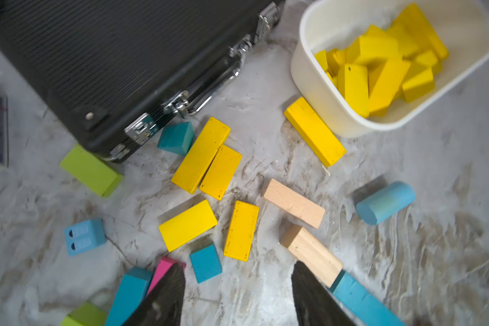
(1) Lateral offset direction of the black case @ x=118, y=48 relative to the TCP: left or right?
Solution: left
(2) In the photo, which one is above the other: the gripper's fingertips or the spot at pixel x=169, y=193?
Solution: the spot at pixel x=169, y=193
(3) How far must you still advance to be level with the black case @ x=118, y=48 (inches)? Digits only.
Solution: 6.3
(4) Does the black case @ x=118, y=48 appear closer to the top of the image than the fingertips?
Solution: yes
